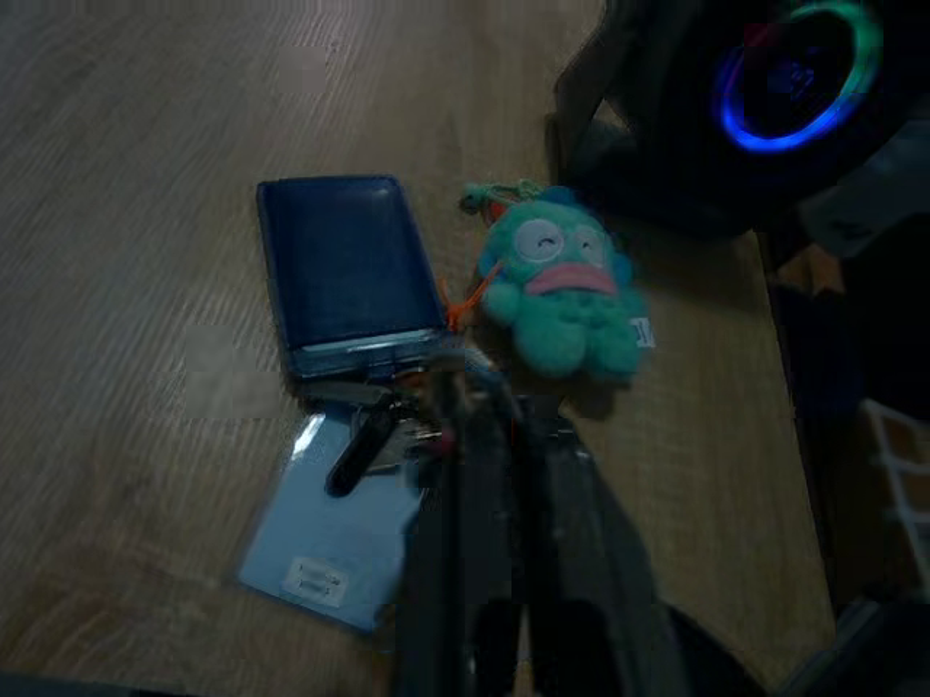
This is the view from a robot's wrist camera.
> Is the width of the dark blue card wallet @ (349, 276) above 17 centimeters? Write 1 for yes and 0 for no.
0
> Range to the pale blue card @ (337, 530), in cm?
21.2
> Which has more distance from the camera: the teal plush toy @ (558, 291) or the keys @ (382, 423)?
teal plush toy
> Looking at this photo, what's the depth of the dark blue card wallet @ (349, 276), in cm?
24.8
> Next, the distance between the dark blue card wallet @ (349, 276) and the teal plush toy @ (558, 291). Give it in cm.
9.3
